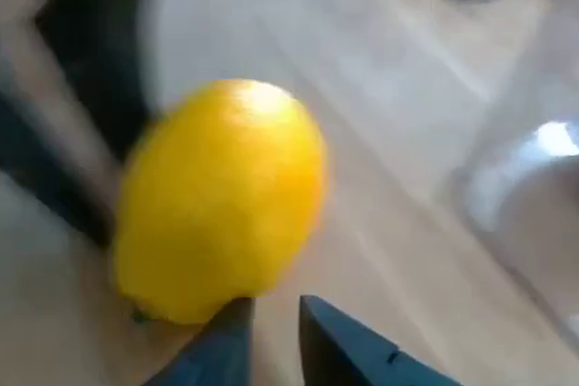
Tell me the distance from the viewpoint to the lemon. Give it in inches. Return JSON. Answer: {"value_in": 4}
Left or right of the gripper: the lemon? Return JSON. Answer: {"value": "left"}
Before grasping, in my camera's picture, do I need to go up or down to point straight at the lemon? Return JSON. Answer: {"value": "up"}
